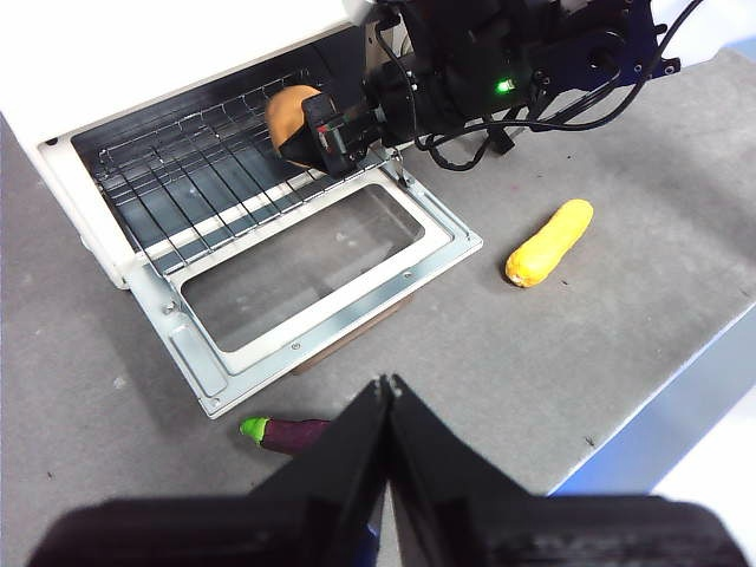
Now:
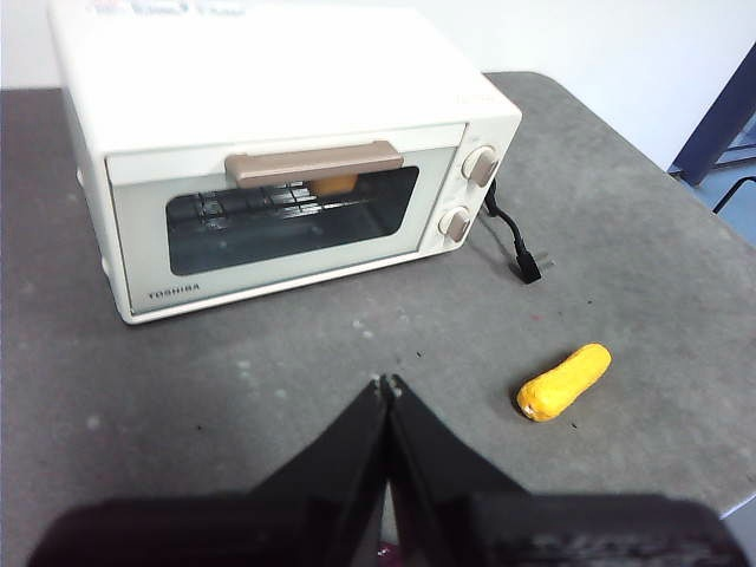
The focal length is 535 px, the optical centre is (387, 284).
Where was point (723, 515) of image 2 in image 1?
[721, 332]
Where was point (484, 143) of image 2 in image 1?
hidden
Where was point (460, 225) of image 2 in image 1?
hidden
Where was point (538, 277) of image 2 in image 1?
[511, 145]
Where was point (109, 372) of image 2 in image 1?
[121, 336]
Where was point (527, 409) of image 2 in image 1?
[515, 278]
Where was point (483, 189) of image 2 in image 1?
hidden
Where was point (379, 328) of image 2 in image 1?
[363, 235]
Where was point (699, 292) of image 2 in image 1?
[683, 117]
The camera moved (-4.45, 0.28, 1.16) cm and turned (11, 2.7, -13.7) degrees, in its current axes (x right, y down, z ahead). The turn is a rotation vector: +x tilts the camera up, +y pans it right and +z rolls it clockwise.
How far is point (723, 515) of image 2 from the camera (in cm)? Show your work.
Match in image 1: (721, 332)
Lens distortion: small
Without the rotation = (721, 332) rotated by (-11, -2.7, 13.7) degrees = (669, 513)
Disparity in x = 669 - 723 = -54 px
Pixels from centre = 669 - 387 = 282 px
Depth = (focal length · move right - pixels from centre · move ahead) / disparity = (535 · (-4.45) - 282 · 1.16) / (-54) = (-2380.75 - 327.12) / (-54) = -2707.87 / (-54) = 50.1 cm
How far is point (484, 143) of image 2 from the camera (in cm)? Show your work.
Match in image 1: hidden, so can't triangulate
Estimated depth ≈ 49.5 cm
